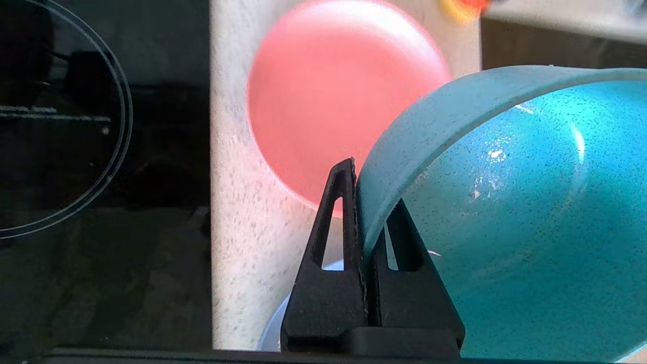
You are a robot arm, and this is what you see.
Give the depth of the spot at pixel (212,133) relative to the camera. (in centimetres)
29.1 centimetres
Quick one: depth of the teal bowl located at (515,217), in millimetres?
160 millimetres
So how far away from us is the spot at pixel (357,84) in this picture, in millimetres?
329 millimetres
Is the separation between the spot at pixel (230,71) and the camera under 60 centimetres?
yes
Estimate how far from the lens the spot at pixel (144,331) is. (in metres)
0.271 metres
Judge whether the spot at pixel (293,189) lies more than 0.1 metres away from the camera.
yes
